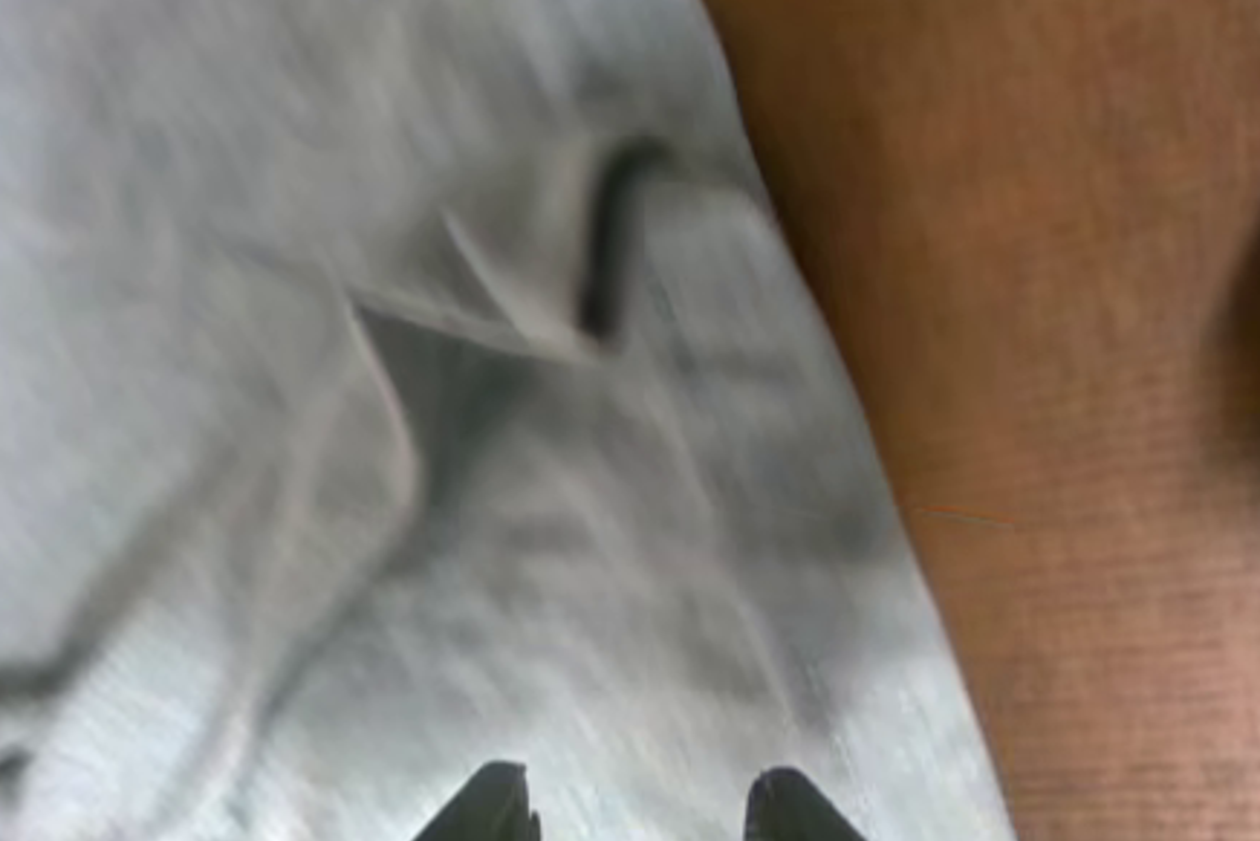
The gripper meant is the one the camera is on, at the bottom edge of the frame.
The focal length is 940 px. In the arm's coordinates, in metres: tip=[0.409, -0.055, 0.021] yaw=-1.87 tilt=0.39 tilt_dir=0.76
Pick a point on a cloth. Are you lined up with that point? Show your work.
Cloth: at (244, 524)
Where the gripper would land: (717, 680)
Error right in the picture ≈ -0.077 m
Error up in the picture ≈ 0.013 m
Picture right, in the arm's axes = (cos(yaw), sin(yaw)) = (cos(-1.87), sin(-1.87)) = (-0.295, -0.956)
Picture up, in the arm's axes = (-sin(yaw), cos(yaw)) = (0.956, -0.295)
Move = error right * picture right + error up * picture up = -0.077 * (-0.295, -0.956) + 0.013 * (0.956, -0.295) = (0.035, 0.070) m
Target = tip + move = (0.409, -0.055) + (0.035, 0.070) = (0.444, 0.015) m
Distance to move = sqrt(0.035^2 + 0.070^2) = 0.078 m
Lined up (within 0.02 m)? 0.078 >= 0.02, so no
